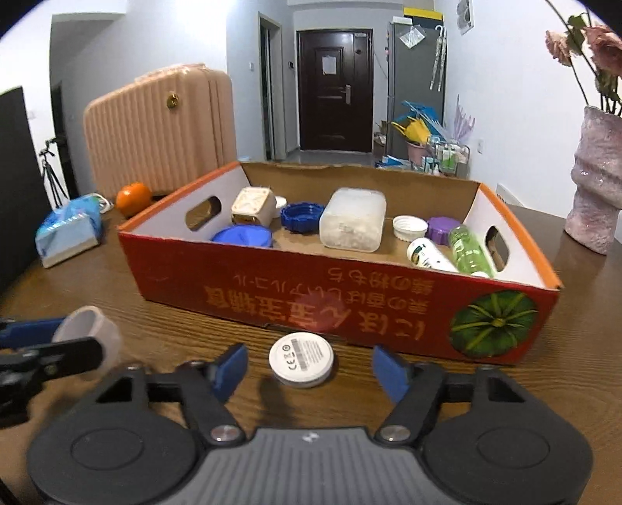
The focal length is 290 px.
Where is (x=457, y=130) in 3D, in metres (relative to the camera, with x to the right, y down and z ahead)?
(1.143, -1.165, 1.847)

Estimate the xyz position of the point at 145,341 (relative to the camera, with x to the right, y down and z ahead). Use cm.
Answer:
(-13.2, 5.0, 19.9)

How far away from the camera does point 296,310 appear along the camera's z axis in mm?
187

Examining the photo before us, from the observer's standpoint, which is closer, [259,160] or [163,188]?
[163,188]

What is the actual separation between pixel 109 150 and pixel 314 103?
442.9 centimetres

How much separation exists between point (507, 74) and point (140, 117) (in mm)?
1534

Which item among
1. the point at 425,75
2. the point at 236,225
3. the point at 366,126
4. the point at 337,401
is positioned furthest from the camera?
the point at 366,126

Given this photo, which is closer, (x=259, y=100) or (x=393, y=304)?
(x=393, y=304)

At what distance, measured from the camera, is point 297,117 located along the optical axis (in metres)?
4.209

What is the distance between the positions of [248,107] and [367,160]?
1.906 meters

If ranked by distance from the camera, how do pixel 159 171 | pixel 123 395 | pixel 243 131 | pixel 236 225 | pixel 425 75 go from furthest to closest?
pixel 243 131 > pixel 425 75 > pixel 159 171 > pixel 236 225 > pixel 123 395

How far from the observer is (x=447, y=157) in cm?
157.4

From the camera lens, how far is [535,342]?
18.4cm

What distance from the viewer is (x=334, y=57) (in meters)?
3.496

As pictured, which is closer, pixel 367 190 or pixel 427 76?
pixel 367 190

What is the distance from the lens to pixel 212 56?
6.508ft

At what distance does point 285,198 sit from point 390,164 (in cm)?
256.0

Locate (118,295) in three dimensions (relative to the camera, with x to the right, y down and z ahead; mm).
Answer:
(-198, 16, 248)

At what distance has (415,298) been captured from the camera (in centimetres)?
15.5

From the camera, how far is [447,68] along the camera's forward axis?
1946mm

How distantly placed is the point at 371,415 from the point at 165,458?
5.13 inches

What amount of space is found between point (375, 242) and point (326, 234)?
0.051 meters

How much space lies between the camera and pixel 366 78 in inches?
142.29
